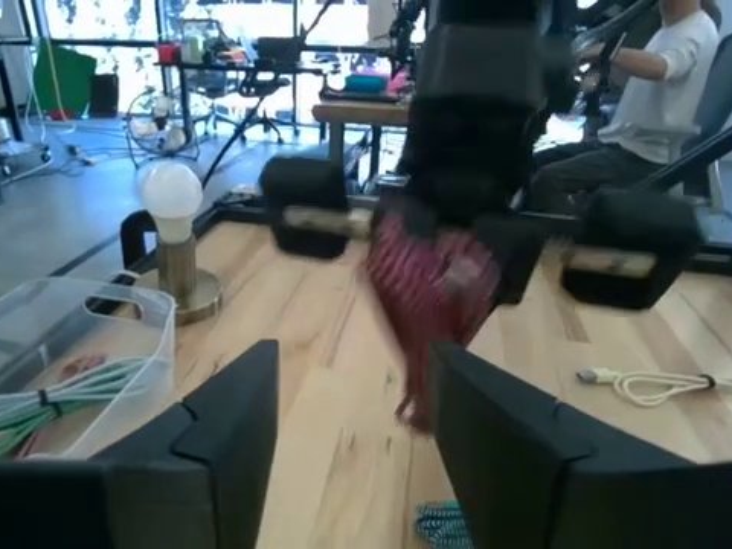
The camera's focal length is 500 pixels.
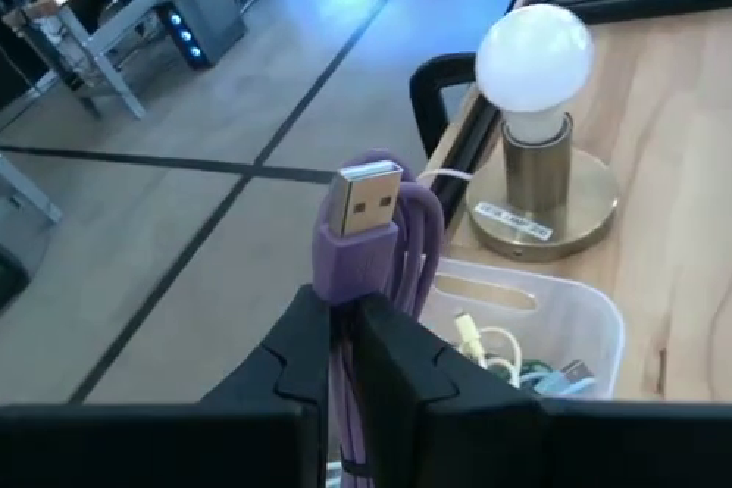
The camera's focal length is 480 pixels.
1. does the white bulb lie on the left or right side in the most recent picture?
Right
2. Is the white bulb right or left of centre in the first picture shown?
Left
